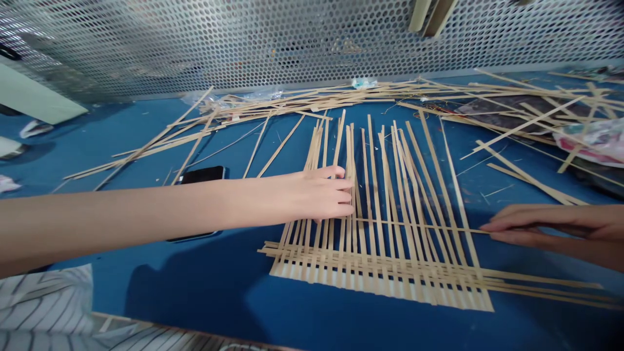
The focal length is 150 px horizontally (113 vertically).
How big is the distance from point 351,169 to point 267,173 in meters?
0.140

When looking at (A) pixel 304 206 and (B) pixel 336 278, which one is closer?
(A) pixel 304 206

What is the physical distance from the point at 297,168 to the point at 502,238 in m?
0.264

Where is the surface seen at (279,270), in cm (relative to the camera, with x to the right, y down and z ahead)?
(-4.0, 14.4, 17.5)

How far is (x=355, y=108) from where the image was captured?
331 mm

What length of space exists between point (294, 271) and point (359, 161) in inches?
8.47

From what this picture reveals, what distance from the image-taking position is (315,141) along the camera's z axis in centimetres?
27.5

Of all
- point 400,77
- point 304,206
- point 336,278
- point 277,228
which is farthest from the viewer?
point 400,77

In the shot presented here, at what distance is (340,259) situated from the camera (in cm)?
17.3

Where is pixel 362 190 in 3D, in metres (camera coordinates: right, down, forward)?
(0.069, 0.029, 0.222)

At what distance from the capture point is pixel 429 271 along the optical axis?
0.516 ft

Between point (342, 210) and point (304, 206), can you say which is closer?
point (304, 206)

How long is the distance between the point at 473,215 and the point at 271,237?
0.840 feet

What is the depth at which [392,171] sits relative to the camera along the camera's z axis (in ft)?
0.773

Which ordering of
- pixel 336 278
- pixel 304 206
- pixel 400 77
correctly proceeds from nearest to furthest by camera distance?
1. pixel 304 206
2. pixel 336 278
3. pixel 400 77

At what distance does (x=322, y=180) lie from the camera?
0.160 meters

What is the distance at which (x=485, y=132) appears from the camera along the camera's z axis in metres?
0.259

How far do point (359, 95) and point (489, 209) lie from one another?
364mm

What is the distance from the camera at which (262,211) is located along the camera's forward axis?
128 millimetres

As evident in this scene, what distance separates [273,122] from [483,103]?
409mm

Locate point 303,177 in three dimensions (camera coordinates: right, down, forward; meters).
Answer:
(-0.011, 0.003, 0.158)

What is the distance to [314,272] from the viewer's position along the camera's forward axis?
6.66 inches

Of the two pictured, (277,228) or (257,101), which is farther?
(257,101)
